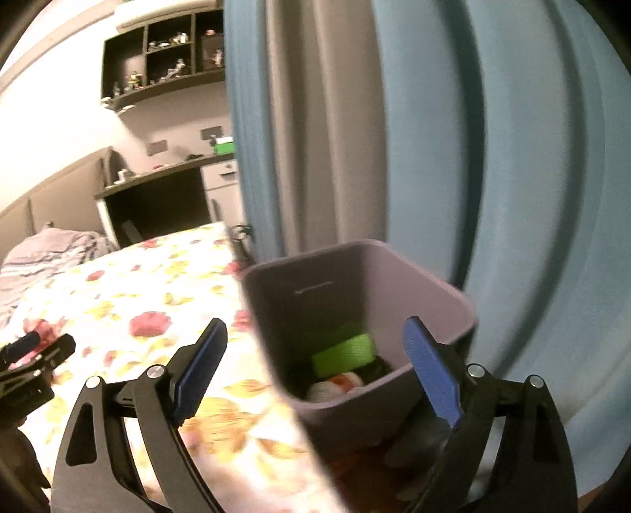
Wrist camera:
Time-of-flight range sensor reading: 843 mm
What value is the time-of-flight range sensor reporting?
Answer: The time-of-flight range sensor is reporting 843 mm.
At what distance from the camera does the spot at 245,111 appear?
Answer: 77.0 cm
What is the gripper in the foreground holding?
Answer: The gripper does not appear to be holding anything.
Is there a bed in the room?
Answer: Yes, there is a bed on the left side of the room.
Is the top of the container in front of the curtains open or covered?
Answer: Open at the top
